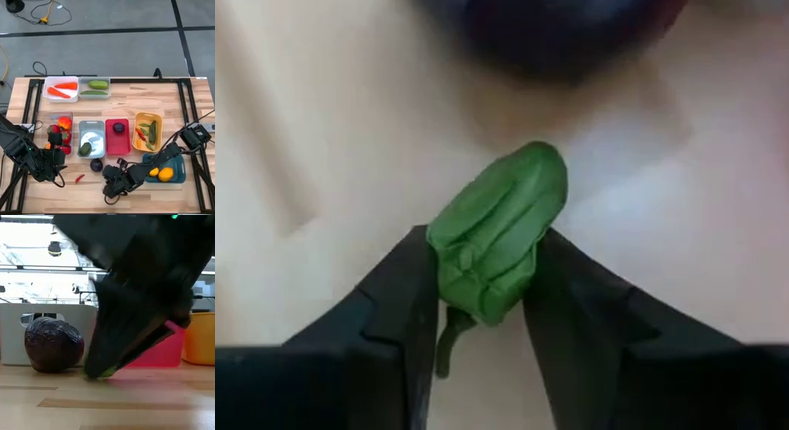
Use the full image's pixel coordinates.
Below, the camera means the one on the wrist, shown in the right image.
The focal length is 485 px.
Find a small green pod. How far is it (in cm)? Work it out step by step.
Location: (500, 230)
Opposite edges: (441, 212), (525, 290)
Size in the image = √((525 − 441)² + (290 − 212)²) = 115 px
Real size ≈ 2.2 cm
Distance = focal length × real size ÷ size in the image = 485 × 2.2 ÷ 115 = 9.3 cm
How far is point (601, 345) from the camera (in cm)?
6.4
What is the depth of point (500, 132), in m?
0.120
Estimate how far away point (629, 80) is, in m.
0.120
